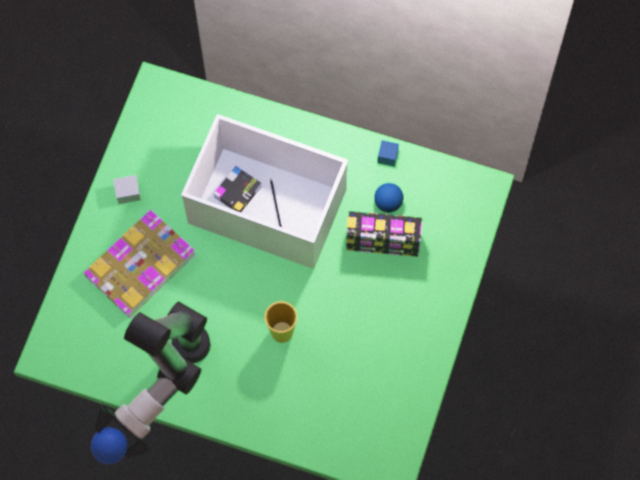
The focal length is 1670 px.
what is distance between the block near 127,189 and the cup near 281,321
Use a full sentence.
The block near 127,189 and the cup near 281,321 sit about 0.45 meters from each other.
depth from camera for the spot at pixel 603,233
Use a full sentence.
The spot at pixel 603,233 appears at a camera distance of 4.49 meters.
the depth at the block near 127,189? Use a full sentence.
Seen from the camera, the block near 127,189 lies at a depth of 3.69 meters.
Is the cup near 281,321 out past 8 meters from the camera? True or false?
false
